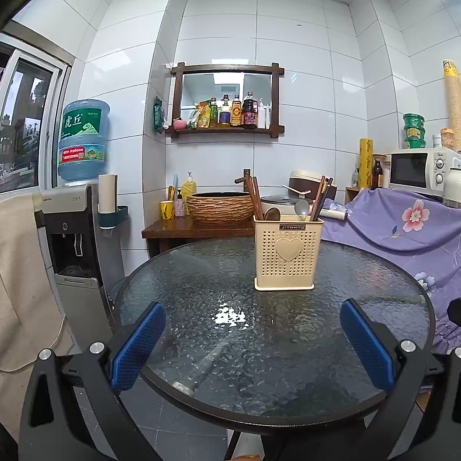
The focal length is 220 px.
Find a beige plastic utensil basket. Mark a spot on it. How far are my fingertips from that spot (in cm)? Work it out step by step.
Where the fingertips would meet: pixel (253, 295), depth ≈ 13.1 cm
Beige plastic utensil basket: pixel (288, 242), depth ≈ 43.8 cm
Ahead = object depth - fingertip depth = 43.8 - 13.1 = 30.7 cm
Right of the fingertips ≈ 7.2 cm
Down from the fingertips ≈ -2.8 cm
Straight-line distance = sqrt(ahead^2 + right^2 + down^2) = sqrt(30.7^2 + 7.2^2 + (-2.8)^2) = 31.7 cm
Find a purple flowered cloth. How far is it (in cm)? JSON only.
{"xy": [436, 242], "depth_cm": 64.5}
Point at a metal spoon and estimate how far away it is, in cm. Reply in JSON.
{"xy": [302, 207], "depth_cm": 48.2}
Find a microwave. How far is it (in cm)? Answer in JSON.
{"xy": [416, 170], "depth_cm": 87.6}
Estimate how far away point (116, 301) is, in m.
0.390
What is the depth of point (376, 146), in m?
1.326
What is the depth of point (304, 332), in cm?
33.4
